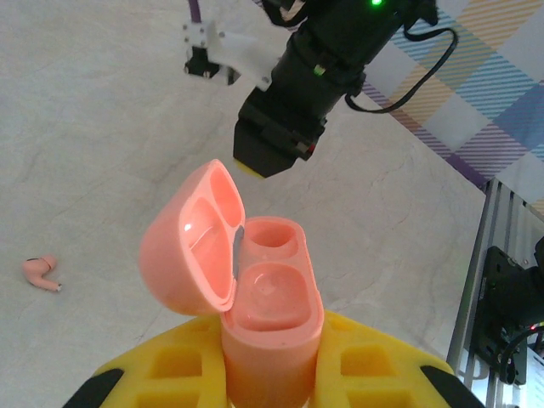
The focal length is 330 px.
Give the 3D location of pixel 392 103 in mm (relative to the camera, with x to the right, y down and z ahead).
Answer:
(263, -214, 699)

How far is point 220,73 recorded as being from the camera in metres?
0.267

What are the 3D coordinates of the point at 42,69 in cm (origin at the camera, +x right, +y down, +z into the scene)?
(-24.9, -15.1, 36.7)

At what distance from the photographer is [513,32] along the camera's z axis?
0.539 meters

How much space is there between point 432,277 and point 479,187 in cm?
36.1

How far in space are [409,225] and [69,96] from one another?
1.495 ft

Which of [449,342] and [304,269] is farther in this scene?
[449,342]

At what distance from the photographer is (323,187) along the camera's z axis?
0.443 m

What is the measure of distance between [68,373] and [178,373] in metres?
0.217

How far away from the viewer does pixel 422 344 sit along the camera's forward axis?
0.365 metres

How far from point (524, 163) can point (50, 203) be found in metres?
0.758

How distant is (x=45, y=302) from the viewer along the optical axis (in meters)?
0.248

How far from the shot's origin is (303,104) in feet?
0.837

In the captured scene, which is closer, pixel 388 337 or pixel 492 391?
pixel 388 337

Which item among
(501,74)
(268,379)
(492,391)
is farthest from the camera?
(501,74)

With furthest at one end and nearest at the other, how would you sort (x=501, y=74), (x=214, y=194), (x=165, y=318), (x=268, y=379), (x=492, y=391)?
1. (x=501, y=74)
2. (x=492, y=391)
3. (x=165, y=318)
4. (x=214, y=194)
5. (x=268, y=379)

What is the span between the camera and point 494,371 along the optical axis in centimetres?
38.4

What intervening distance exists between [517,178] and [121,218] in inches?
27.90

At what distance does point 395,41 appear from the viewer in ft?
2.089

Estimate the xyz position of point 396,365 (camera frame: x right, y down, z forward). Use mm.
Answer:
(24, 30, 62)

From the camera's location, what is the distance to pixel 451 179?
592mm

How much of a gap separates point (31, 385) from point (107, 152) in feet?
0.696

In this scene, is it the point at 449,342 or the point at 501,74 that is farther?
the point at 501,74
